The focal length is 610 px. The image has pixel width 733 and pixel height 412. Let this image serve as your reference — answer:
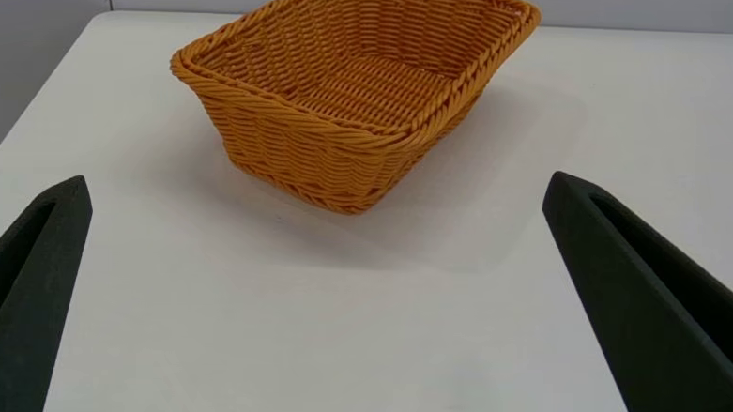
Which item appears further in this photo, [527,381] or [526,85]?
[526,85]

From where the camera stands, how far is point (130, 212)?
0.407 meters

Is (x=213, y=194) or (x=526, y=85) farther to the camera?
(x=526, y=85)

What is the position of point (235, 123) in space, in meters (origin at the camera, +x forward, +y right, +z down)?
(0.418, -0.093, -0.058)

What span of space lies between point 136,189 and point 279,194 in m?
0.105

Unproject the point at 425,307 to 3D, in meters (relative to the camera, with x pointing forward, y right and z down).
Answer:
(0.376, 0.034, 0.062)

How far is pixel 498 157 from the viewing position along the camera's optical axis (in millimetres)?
520

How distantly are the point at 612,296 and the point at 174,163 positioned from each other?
1.320ft

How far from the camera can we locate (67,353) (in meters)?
0.310

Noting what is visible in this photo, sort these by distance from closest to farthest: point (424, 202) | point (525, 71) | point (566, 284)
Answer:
point (566, 284) → point (424, 202) → point (525, 71)

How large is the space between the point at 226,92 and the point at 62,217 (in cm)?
30.7

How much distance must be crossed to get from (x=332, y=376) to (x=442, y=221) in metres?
0.159

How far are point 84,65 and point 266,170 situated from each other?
25.4cm

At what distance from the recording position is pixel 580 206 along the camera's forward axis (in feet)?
0.376

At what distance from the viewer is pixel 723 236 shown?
0.466 meters

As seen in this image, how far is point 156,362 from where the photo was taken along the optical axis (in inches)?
12.40

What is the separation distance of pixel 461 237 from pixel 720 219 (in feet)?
0.661

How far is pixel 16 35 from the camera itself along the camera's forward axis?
689 millimetres

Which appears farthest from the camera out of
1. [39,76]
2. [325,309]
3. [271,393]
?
[39,76]

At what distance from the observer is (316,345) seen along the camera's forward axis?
1.118ft

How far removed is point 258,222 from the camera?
41.7 cm

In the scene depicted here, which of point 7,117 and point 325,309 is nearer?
point 325,309

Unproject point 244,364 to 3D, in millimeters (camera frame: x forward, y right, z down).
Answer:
(323, -67, 87)
